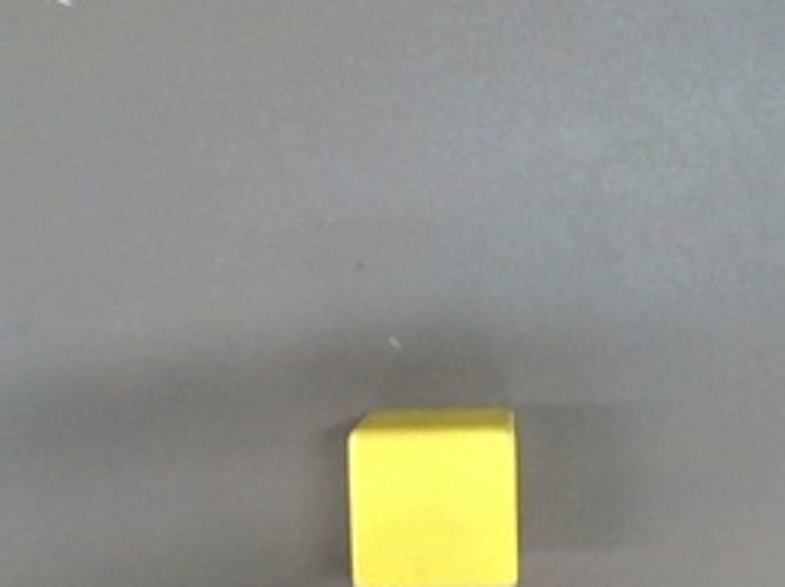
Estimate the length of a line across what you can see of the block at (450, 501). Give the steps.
Real size ≈ 4.9 cm
Opposite edges: (351, 501), (515, 501)
Apparent size = 515 − 351 = 164 px
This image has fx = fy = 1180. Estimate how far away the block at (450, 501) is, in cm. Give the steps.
Distance from the camera = focal length × real size / apparent size = 1180 × 4.9 / 164 = 35.3 cm
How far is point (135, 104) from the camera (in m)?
0.388
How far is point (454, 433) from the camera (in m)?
0.350
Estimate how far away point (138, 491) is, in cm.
40.3
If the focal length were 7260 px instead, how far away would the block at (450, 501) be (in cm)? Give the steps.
Distance from the camera = focal length × real size / apparent size = 7260 × 4.9 / 164 = 216.9 cm
